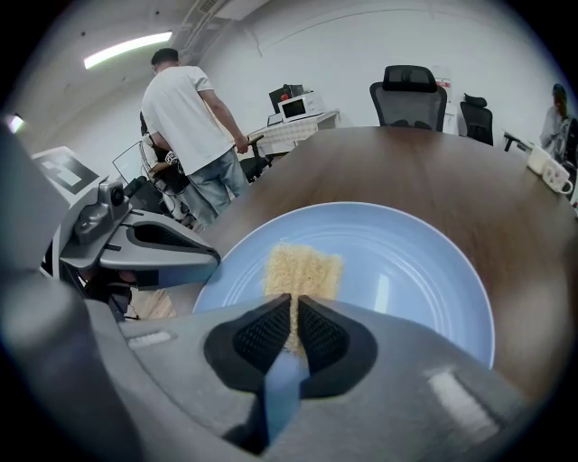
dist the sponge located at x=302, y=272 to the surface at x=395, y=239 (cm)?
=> Roughly 10.0 centimeters
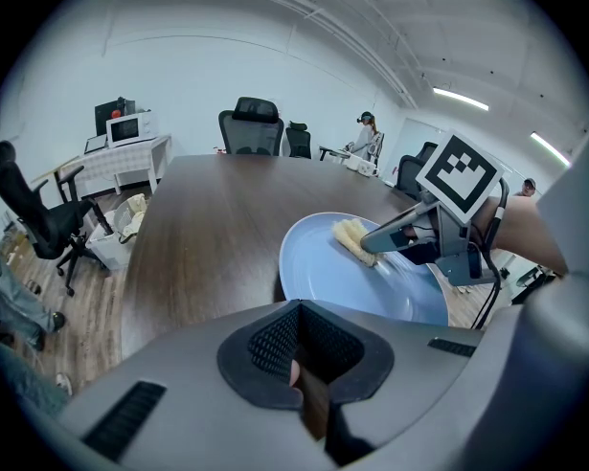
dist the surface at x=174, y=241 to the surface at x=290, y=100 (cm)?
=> Roughly 336.8 centimeters
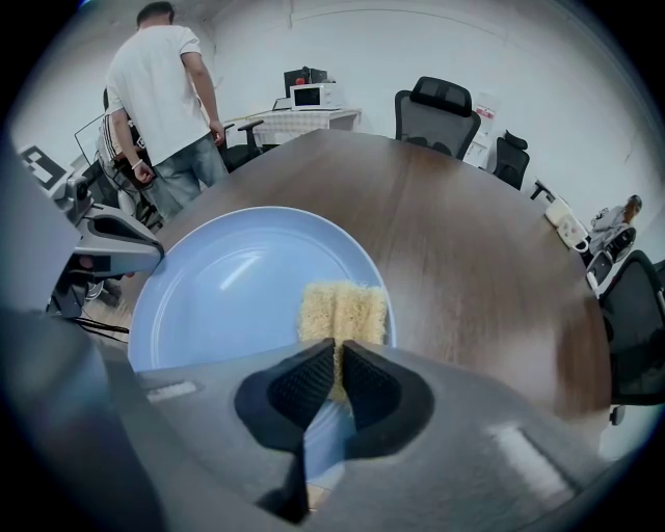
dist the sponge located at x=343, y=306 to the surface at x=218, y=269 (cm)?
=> Roughly 15.0 centimeters
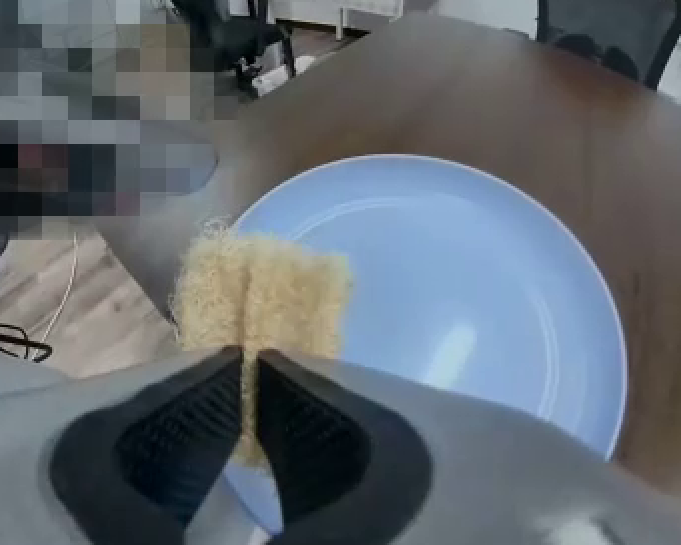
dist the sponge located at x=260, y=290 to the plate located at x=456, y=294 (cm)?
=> Roughly 15.0 centimeters
